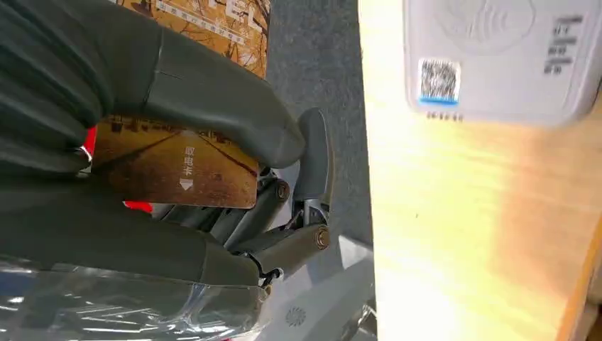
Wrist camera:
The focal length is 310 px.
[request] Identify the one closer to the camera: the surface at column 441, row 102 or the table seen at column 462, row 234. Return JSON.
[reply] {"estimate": "surface at column 441, row 102"}
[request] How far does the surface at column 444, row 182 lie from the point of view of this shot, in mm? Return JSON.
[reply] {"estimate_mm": 235}
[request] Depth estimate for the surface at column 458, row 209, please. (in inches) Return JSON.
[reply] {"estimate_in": 9.4}
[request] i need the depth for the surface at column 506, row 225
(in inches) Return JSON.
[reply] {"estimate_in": 8.6}
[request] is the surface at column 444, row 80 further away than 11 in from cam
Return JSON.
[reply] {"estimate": false}
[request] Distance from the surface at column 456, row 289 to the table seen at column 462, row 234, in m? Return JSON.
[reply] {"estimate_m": 0.072}
